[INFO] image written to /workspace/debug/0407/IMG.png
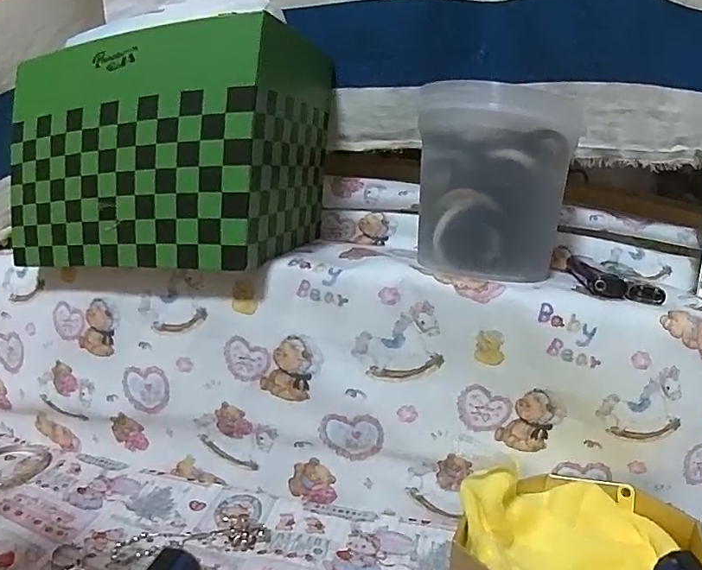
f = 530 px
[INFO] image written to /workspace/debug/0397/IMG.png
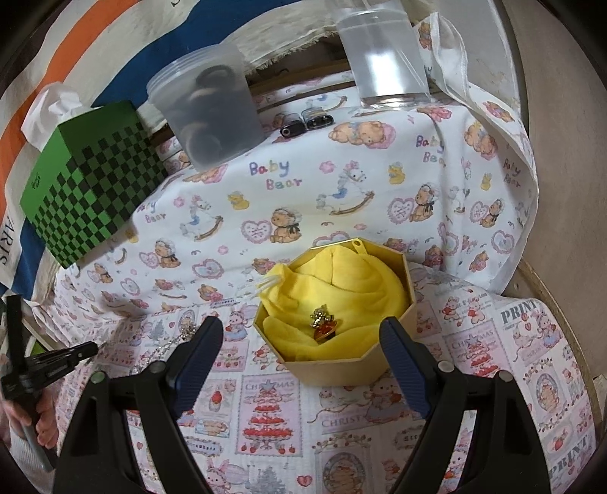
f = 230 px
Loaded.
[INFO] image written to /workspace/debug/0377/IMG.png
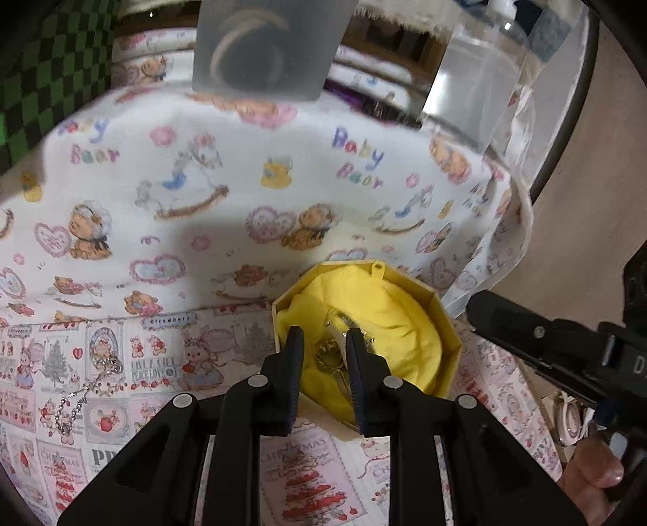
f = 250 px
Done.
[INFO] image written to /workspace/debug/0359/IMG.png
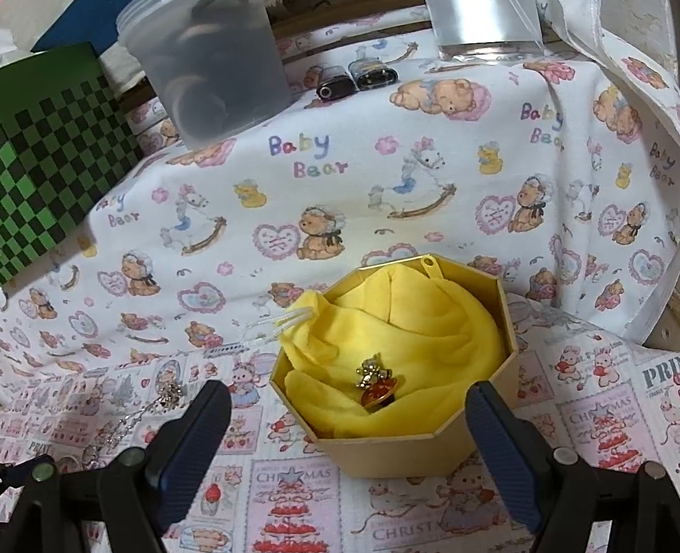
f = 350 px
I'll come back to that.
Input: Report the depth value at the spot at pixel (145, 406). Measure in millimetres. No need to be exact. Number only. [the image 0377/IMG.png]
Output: 110
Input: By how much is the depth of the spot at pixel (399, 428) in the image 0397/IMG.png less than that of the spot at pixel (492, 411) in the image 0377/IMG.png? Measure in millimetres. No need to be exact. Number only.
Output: 63
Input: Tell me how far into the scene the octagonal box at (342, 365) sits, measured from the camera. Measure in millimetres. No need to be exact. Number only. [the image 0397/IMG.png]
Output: 124
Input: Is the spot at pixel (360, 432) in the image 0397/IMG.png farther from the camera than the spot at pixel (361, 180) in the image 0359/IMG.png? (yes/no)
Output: no
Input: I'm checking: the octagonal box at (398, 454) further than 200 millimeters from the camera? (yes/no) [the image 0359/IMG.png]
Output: no
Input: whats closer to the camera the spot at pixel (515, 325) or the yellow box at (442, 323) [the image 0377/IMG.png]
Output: spot at pixel (515, 325)
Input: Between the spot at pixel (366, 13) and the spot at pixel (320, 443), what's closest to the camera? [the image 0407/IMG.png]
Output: spot at pixel (320, 443)
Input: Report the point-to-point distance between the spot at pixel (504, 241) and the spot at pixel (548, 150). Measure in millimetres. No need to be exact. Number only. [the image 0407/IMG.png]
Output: 55
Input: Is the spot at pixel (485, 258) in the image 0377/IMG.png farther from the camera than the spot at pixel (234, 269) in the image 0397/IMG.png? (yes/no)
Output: yes
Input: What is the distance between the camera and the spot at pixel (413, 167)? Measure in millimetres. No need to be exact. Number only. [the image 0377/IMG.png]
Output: 129
